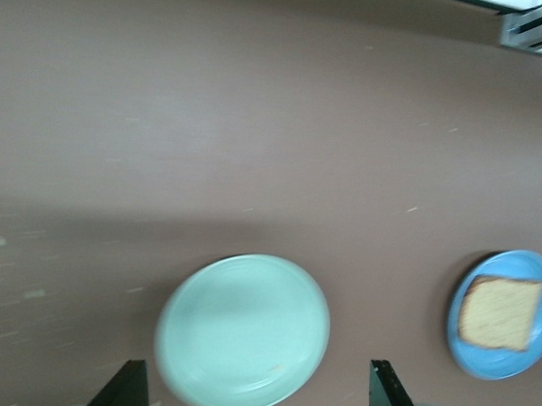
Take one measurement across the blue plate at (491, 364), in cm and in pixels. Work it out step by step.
Real size ≈ 20.2 cm
Opposite edges: (485, 378), (524, 251)
Apparent size = √((524 − 485)² + (378 − 251)²) = 133 px
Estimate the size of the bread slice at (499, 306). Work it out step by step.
Real size ≈ 10.2 cm
Opposite edges: (492, 348), (505, 278)
Apparent size = √((505 − 492)² + (348 − 278)²) = 71 px
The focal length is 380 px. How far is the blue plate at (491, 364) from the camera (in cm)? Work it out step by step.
Distance = focal length × real size ÷ apparent size = 380 × 20.2 ÷ 133 = 57.7 cm
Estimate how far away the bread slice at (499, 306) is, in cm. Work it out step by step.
Distance = focal length × real size ÷ apparent size = 380 × 10.2 ÷ 71 = 54.6 cm
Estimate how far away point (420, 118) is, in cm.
49.8
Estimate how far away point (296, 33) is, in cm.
43.5
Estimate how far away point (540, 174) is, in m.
0.570
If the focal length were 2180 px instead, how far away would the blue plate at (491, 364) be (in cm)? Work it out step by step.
Distance = focal length × real size ÷ apparent size = 2180 × 20.2 ÷ 133 = 331.1 cm
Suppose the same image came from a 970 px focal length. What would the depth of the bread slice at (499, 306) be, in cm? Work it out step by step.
Distance = focal length × real size ÷ apparent size = 970 × 10.2 ÷ 71 = 139.4 cm
